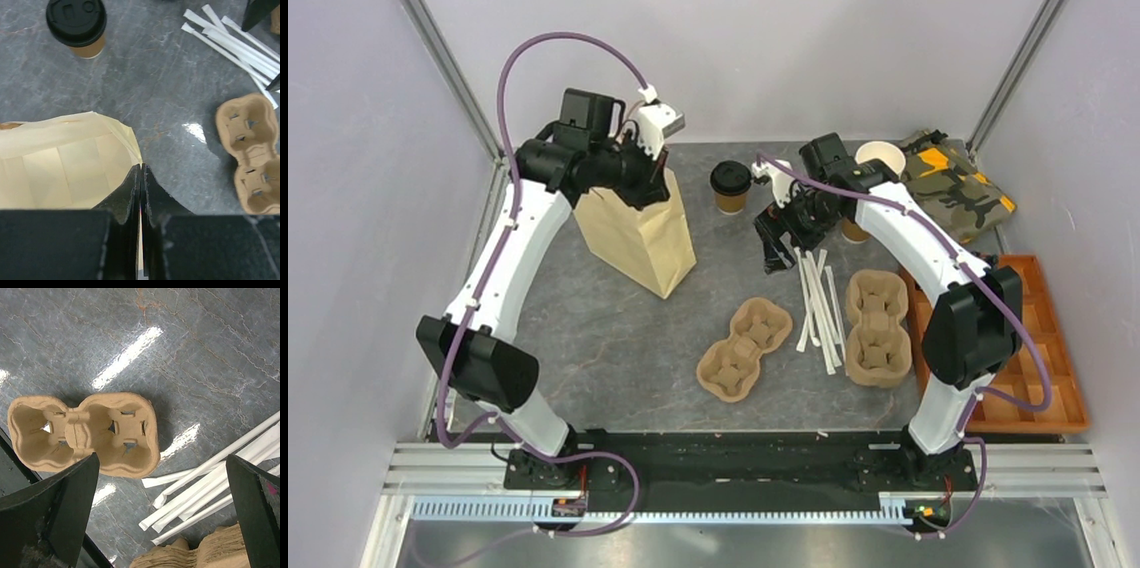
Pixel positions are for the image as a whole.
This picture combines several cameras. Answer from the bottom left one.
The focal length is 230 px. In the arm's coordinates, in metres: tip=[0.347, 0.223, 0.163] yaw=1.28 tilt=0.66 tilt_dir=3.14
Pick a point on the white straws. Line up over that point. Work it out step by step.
White straws: pixel (217, 476)
Spot straight below the gripper: (188, 417)
Offset right in the picture ≈ 0.040 m
Offset up in the picture ≈ -0.074 m
Picture right, in the arm's axes = (cos(yaw), sin(yaw)) = (cos(1.28), sin(1.28)) = (0.287, 0.958)
Picture up, in the arm's axes = (-sin(yaw), cos(yaw)) = (-0.958, 0.287)
Move = offset right * picture right + offset up * picture up = 0.040 * (0.287, 0.958) + (-0.074) * (-0.958, 0.287) = (0.082, 0.017) m
New position = tip + move = (0.347, 0.223) + (0.082, 0.017) = (0.429, 0.240) m
Length of the move = sqrt(0.082^2 + 0.017^2) = 0.084 m
Lined up to begin with (within 0.02 m)? 0.084 >= 0.02, so no
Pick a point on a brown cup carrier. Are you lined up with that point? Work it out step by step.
Brown cup carrier: pixel (85, 434)
Spot straight below the gripper: (188, 417)
Offset right in the picture ≈ -0.122 m
Offset up in the picture ≈ -0.018 m
Picture right, in the arm's axes = (cos(yaw), sin(yaw)) = (cos(1.28), sin(1.28)) = (0.287, 0.958)
Picture up, in the arm's axes = (-sin(yaw), cos(yaw)) = (-0.958, 0.287)
Move = offset right * picture right + offset up * picture up = -0.122 * (0.287, 0.958) + (-0.018) * (-0.958, 0.287) = (-0.018, -0.122) m
New position = tip + move = (0.347, 0.223) + (-0.018, -0.122) = (0.329, 0.101) m
Length of the move = sqrt((-0.018)^2 + (-0.122)^2) = 0.123 m
Lined up (within 0.02 m)? 0.123 >= 0.02, so no
